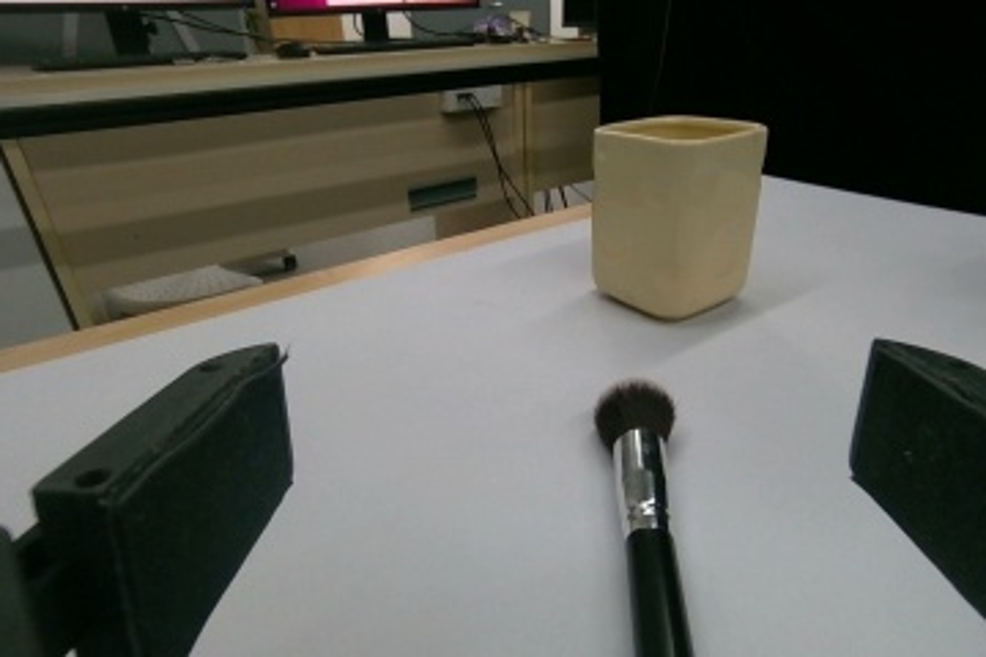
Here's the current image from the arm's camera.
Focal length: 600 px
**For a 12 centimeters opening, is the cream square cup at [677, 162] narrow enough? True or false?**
true

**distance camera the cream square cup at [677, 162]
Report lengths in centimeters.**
approximately 31.9 centimeters

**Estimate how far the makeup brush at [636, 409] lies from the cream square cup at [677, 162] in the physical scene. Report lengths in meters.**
approximately 0.146 meters

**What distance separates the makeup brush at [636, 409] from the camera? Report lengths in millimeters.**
approximately 250 millimeters

